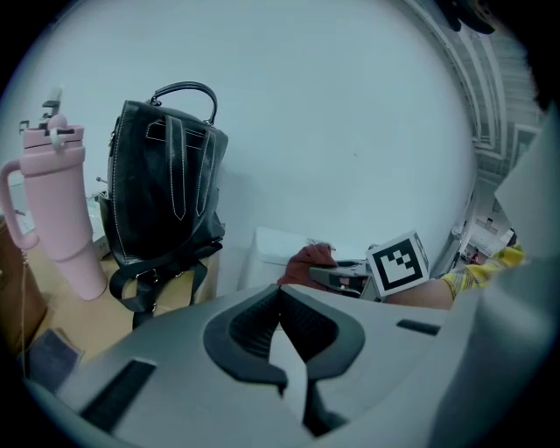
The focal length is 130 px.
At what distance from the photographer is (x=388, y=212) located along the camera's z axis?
1.871ft

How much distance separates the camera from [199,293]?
203mm

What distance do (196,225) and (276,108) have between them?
15.99 inches

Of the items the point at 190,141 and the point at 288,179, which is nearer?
the point at 190,141

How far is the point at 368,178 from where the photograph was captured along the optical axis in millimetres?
480

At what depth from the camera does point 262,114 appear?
341 mm

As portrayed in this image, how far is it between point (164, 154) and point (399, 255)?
0.338m

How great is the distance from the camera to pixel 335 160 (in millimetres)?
433

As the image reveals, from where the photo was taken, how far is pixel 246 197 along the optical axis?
431mm

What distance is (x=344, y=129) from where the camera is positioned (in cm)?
39.4

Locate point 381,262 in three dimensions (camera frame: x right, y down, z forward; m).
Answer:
(0.129, 0.053, 0.138)

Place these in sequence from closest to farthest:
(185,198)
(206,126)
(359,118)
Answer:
1. (185,198)
2. (206,126)
3. (359,118)

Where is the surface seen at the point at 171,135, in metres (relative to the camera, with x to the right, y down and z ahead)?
(-0.152, -0.123, 0.136)

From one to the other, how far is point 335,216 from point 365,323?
0.513 metres

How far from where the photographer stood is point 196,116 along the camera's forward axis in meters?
0.305

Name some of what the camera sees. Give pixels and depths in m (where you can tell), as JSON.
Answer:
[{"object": "pink tumbler", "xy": [60, 201]}, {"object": "black bag", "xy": [166, 184], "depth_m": 0.155}]

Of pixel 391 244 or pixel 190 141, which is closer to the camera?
pixel 391 244

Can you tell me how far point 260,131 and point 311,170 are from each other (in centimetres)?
21.2
